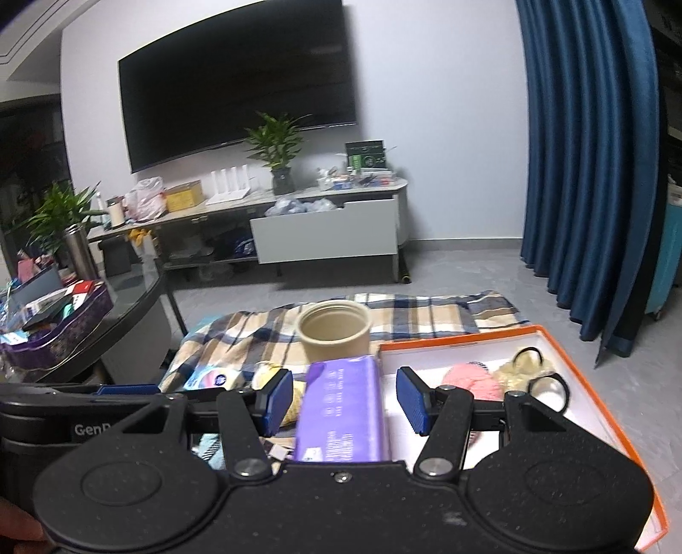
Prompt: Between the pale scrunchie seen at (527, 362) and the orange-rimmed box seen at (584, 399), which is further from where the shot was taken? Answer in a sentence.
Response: From the camera's viewpoint, the farther of the orange-rimmed box seen at (584, 399) and the pale scrunchie seen at (527, 362) is the pale scrunchie.

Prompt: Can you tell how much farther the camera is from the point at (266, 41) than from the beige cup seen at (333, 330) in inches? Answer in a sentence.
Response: The extra depth of the point at (266, 41) over the beige cup seen at (333, 330) is 31.7 inches.

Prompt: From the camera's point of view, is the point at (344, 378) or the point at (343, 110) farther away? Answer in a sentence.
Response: Looking at the point at (343, 110) and the point at (344, 378), the one further back is the point at (343, 110).

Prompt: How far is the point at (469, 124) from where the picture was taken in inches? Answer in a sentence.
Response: The camera depth at the point at (469, 124) is 54.9 inches.

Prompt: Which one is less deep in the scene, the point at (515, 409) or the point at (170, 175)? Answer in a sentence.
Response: Looking at the point at (515, 409) and the point at (170, 175), the camera sits closer to the point at (515, 409).

